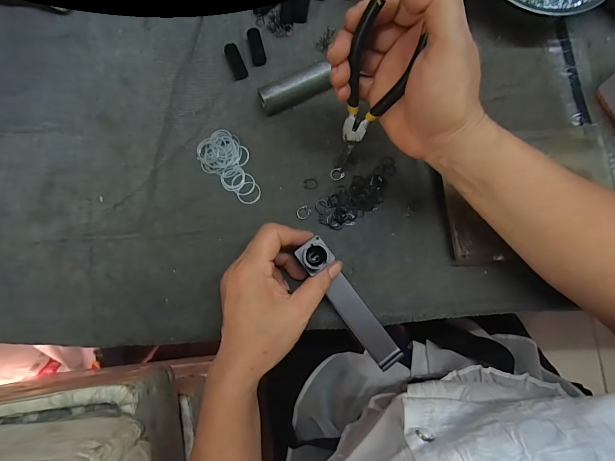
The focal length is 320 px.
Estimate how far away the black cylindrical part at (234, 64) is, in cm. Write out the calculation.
Edge pixels: (227, 43), (243, 79)
True span ≈ 4.1 cm
Apparent span = sqrt((243 - 227)^2 + (79 - 43)^2) = 39 px
Depth = focal length * true span / apparent span = 320 * 4.1 / 39 = 33.6 cm
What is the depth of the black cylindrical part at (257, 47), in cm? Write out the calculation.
Edge pixels: (252, 27), (260, 66)
True span ≈ 4.2 cm
Apparent span = sqrt((260 - 252)^2 + (66 - 27)^2) = 40 px
Depth = focal length * true span / apparent span = 320 * 4.2 / 40 = 33.6 cm
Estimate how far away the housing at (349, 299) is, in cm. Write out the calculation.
Edge pixels: (305, 243), (394, 363)
True span ≈ 12.8 cm
Apparent span = sqrt((394 - 305)^2 + (363 - 243)^2) = 149 px
Depth = focal length * true span / apparent span = 320 * 12.8 / 149 = 27.5 cm
